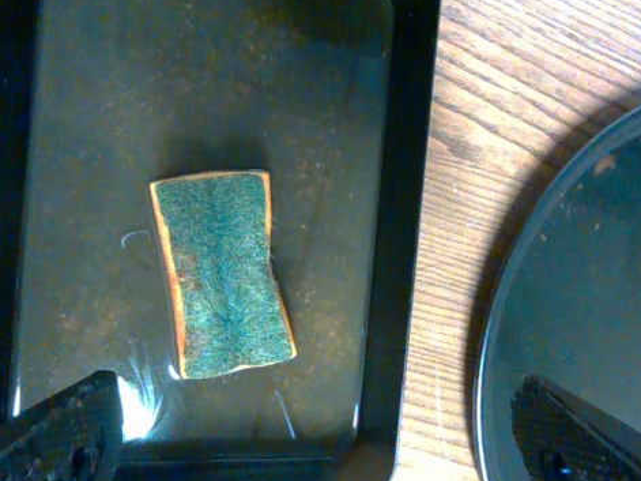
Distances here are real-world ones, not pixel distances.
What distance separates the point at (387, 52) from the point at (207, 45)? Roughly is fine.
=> I get 0.10 m.
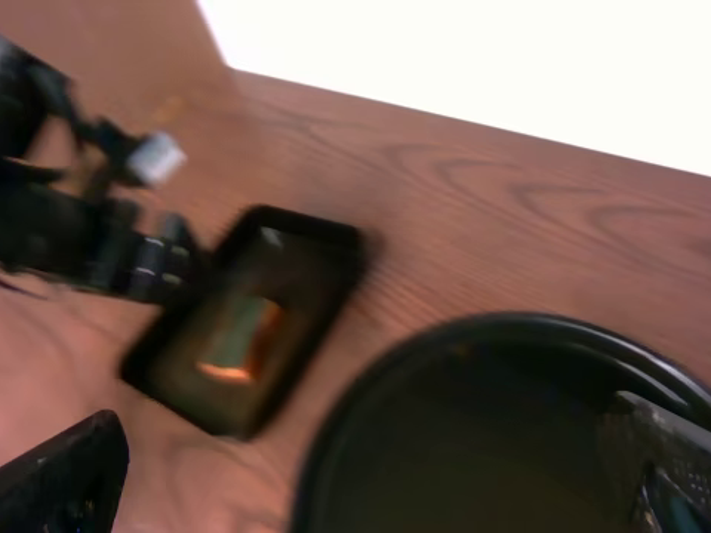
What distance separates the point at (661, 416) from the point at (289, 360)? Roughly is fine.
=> I get 0.41 m.
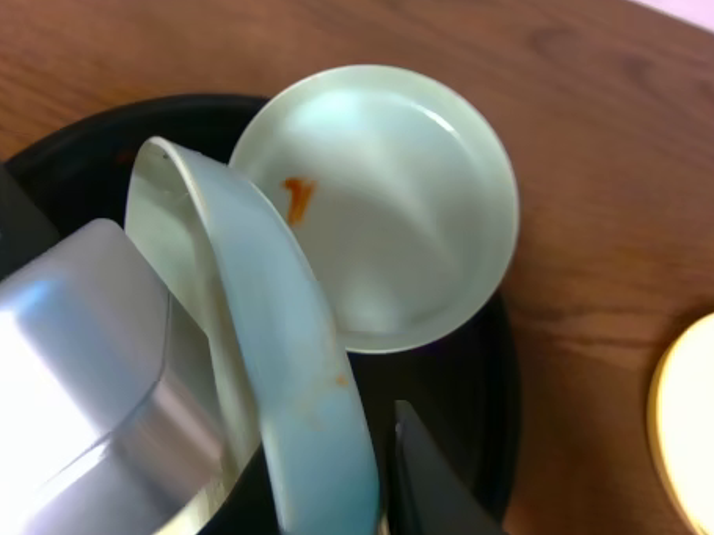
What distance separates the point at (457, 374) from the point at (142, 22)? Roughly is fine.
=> I get 0.34 m.
